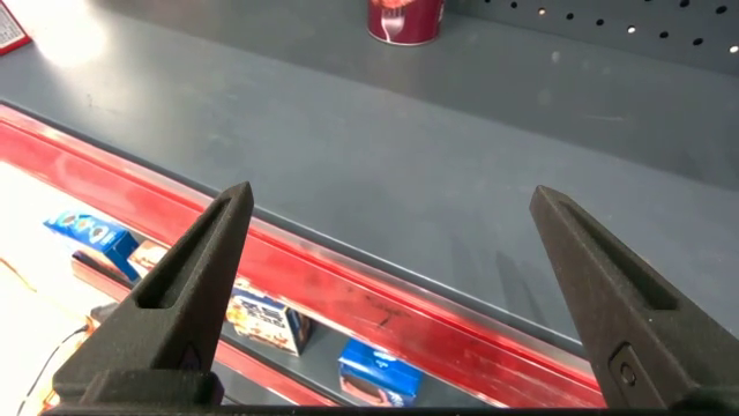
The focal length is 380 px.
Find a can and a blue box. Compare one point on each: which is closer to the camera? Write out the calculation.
Can: at (404, 21), depth ≈ 31.5 cm
Blue box: at (378, 379), depth ≈ 41.3 cm
Compare the depths: 31.5 < 41.3
Answer: can
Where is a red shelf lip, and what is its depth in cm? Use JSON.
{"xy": [493, 362], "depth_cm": 18.2}
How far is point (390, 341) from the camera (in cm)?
20.3
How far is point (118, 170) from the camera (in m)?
0.24
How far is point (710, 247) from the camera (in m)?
0.21
